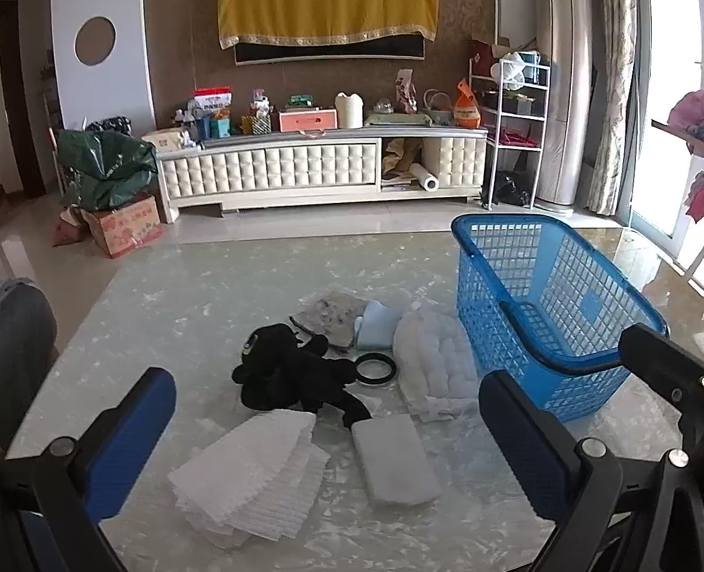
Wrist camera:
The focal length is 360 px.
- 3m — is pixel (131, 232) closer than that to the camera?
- Yes
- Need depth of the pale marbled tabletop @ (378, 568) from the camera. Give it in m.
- 0.215m
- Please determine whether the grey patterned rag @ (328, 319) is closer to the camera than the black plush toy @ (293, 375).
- No
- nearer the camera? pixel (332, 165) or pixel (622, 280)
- Pixel (622, 280)
